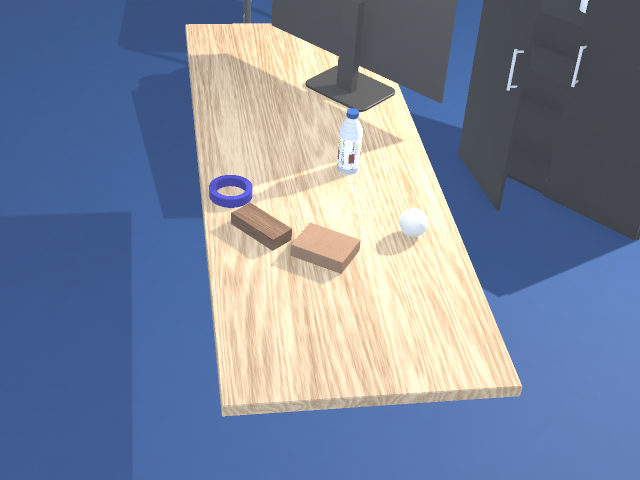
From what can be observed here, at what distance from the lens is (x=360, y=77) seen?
2988 mm

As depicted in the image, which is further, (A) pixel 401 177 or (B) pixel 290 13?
(B) pixel 290 13

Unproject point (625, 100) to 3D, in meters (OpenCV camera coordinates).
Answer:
(1.027, -0.469, 3.479)

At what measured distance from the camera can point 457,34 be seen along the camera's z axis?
16.185 ft

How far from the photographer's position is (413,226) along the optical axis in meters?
2.37

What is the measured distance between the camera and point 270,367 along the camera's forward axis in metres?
2.05

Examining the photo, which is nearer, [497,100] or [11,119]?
[497,100]

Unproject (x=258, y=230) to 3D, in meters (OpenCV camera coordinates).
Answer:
(-0.139, -0.022, 2.346)

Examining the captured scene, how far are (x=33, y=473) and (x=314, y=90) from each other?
129.1 centimetres

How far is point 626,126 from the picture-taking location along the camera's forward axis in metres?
3.52

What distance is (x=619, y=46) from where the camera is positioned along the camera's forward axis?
11.176 ft

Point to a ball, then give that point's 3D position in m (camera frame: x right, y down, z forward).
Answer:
(413, 222), at (0.214, -0.040, 2.370)

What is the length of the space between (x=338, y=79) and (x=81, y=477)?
1.29 m

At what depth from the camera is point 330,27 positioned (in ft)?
9.48

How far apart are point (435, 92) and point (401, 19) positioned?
0.21 metres

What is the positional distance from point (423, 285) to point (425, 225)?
6.72 inches

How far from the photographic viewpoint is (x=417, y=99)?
4418 mm

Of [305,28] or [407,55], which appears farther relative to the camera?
[305,28]
